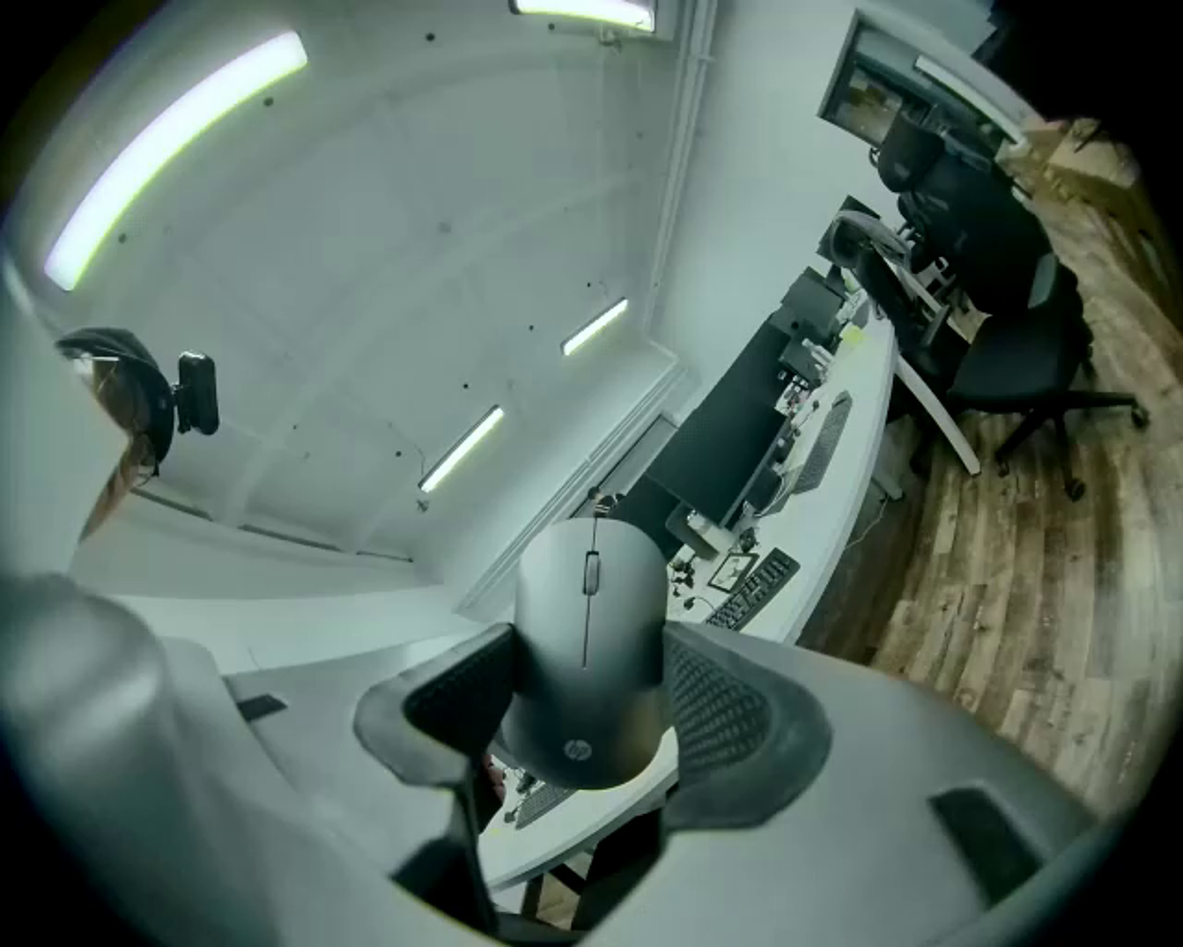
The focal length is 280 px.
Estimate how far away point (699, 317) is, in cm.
363.5
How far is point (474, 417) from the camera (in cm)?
330.5
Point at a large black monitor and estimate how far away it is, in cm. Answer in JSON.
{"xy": [708, 465], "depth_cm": 92.3}
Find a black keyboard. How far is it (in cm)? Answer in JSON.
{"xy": [779, 566], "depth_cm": 59.8}
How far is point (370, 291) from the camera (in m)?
1.540
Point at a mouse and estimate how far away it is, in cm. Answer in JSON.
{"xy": [585, 722], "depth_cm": 8.9}
